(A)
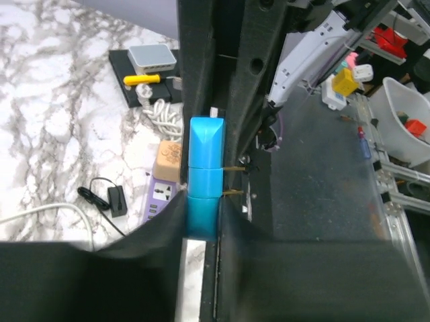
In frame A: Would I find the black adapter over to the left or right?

left

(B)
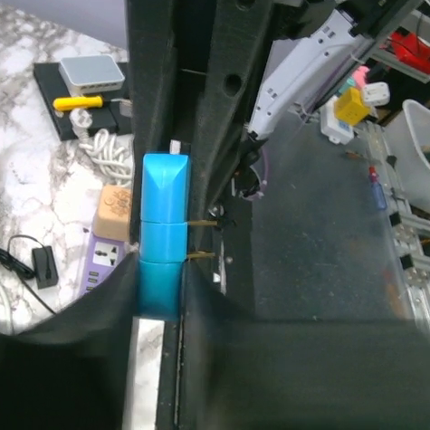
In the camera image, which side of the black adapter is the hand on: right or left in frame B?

right

